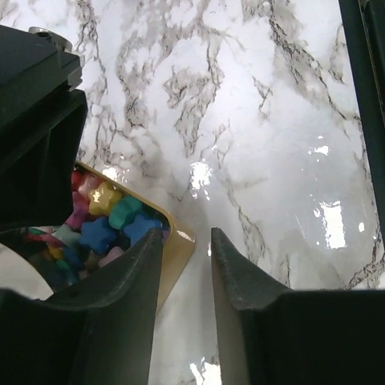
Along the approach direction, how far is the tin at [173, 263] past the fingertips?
0.5 centimeters
